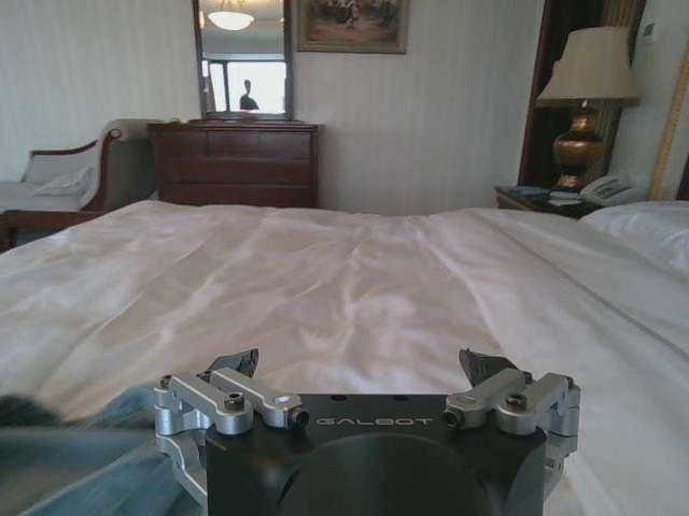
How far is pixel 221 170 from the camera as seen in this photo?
2.956 m

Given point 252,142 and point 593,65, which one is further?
point 252,142

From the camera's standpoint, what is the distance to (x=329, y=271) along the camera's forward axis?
94.7 centimetres

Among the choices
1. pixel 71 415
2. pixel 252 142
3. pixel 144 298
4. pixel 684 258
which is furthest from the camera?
pixel 252 142

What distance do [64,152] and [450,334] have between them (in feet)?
12.329

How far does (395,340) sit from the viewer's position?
61.9 centimetres

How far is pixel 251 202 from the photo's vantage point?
301.6 cm

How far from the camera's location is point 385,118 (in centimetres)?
329.7

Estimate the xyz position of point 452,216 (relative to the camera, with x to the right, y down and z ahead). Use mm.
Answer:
(352, -135, 1309)

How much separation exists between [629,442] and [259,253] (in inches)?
32.07

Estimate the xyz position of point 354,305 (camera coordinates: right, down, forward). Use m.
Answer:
(0.027, 0.082, 0.752)

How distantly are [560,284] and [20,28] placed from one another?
13.460ft

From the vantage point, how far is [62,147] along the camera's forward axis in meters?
3.427

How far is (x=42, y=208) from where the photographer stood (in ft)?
9.083

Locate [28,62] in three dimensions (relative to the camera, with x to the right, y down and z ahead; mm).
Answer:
(-2398, -1524, 3229)

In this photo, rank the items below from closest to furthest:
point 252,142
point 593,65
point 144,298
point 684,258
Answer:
point 144,298 < point 684,258 < point 593,65 < point 252,142

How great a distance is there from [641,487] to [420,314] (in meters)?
0.367

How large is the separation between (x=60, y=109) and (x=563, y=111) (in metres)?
3.870

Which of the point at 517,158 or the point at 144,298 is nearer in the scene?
the point at 144,298

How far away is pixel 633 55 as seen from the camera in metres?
2.014

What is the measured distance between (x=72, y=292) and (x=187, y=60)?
2.969 meters

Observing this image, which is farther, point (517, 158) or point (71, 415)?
point (517, 158)

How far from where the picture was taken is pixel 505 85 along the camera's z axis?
3.193 meters
